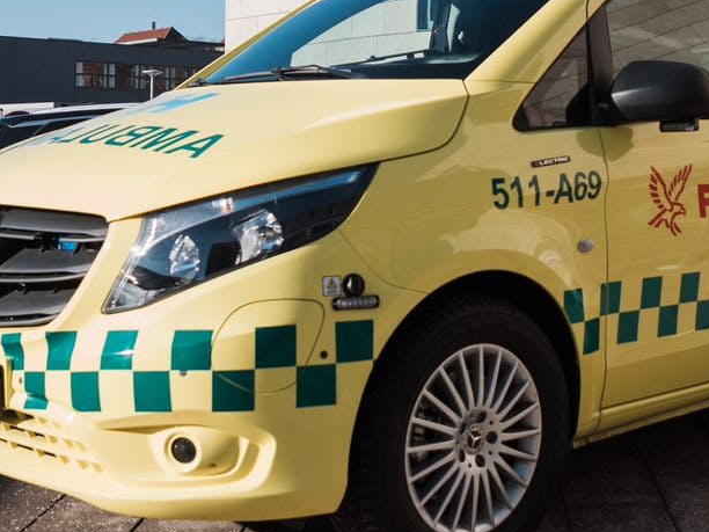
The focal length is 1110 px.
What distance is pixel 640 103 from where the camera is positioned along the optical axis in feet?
9.84

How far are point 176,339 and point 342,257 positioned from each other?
0.41 meters

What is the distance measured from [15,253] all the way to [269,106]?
0.76 m

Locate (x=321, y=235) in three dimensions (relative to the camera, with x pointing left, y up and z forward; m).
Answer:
(0.07, 0.07, 2.66)

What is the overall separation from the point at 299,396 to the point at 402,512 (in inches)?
16.8

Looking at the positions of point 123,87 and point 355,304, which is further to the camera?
point 123,87

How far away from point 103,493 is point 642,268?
5.20ft

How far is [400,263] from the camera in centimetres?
273

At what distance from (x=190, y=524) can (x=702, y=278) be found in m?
1.75

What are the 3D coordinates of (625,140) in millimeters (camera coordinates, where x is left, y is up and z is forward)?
(-784, 362, 3155)

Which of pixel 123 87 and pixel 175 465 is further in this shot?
pixel 123 87

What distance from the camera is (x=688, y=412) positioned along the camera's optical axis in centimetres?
359

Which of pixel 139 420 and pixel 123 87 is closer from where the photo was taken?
pixel 139 420

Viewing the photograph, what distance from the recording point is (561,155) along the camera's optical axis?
303cm

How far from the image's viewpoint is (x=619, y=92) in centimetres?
304

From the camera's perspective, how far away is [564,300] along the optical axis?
3050 millimetres

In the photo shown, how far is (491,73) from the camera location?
3.00 metres

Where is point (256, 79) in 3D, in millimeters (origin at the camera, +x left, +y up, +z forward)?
(317, 616, 3723)

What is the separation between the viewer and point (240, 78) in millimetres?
3804

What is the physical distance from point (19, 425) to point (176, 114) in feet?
3.16

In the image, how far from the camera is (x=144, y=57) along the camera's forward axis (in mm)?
76605
